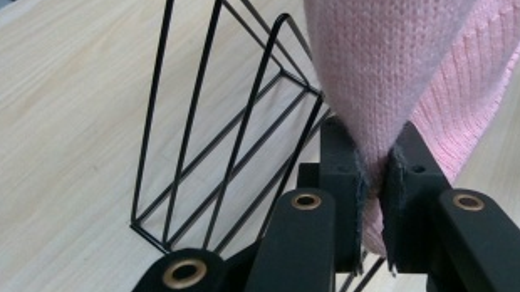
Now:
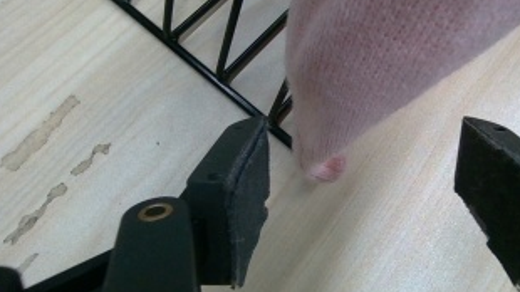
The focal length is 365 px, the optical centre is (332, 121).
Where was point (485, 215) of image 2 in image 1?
on the gripper
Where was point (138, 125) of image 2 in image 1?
out of view
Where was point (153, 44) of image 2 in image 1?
hidden
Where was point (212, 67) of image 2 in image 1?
hidden
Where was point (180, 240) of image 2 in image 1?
on the gripper
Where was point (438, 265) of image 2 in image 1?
out of view
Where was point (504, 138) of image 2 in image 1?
on the gripper
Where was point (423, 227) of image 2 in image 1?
out of view
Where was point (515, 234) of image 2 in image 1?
on the gripper
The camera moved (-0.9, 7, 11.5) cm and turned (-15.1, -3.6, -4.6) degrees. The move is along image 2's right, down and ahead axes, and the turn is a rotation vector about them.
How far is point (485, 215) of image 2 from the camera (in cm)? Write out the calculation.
Same point in image 1: it moves with the camera, so can't triangulate
Depth ~ 9.2 cm
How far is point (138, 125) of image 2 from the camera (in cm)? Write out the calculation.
Same point in image 1: out of view, so can't triangulate
Depth ~ 16.4 cm
